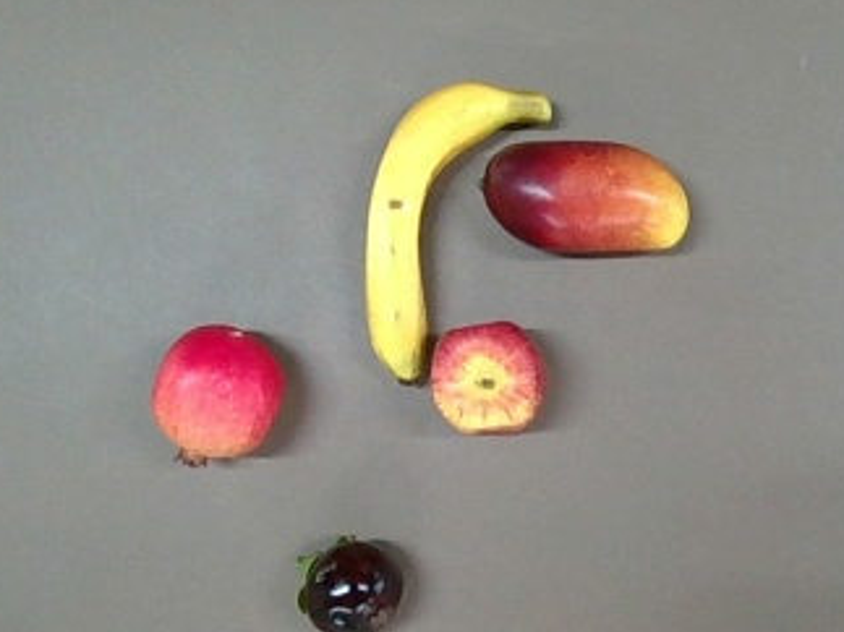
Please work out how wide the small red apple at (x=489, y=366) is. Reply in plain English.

0.064m, roughly.

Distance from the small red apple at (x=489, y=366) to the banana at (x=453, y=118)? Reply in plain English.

About 0.153m apart.

